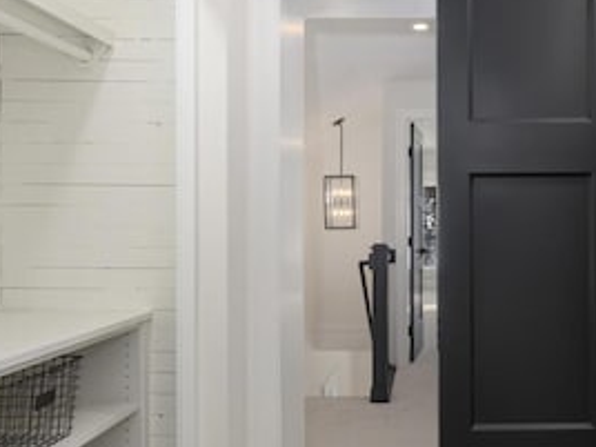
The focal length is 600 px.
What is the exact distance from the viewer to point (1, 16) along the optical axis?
1791 mm

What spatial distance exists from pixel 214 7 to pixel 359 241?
3.78 metres

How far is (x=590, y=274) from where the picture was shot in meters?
1.04

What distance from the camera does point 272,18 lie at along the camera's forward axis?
2104 mm

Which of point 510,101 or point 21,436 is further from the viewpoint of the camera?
point 21,436

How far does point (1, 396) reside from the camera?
1925mm

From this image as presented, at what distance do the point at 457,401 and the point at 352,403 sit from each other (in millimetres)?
3534

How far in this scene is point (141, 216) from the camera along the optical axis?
2275 mm

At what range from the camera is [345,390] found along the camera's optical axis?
4.87 meters

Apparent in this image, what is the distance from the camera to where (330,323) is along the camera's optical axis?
220 inches

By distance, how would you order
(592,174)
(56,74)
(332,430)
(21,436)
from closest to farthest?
(592,174), (21,436), (56,74), (332,430)

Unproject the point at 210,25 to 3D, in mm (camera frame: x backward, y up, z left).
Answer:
(-1881, 595, 239)

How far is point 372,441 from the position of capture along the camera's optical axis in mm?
3677

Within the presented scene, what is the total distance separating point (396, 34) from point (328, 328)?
271 cm

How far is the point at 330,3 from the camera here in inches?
89.9

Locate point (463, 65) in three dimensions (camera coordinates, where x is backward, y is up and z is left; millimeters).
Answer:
(-1078, 298, -316)

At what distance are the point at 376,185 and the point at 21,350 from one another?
4063 mm

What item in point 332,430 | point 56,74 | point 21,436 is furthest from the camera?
point 332,430

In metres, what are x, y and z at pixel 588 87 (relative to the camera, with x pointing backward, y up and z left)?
(-1.03, 0.26, -0.55)

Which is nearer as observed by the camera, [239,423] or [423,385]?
[239,423]

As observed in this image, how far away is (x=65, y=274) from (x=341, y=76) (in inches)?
134

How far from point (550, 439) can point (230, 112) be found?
132cm

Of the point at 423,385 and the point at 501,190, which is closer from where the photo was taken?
the point at 501,190
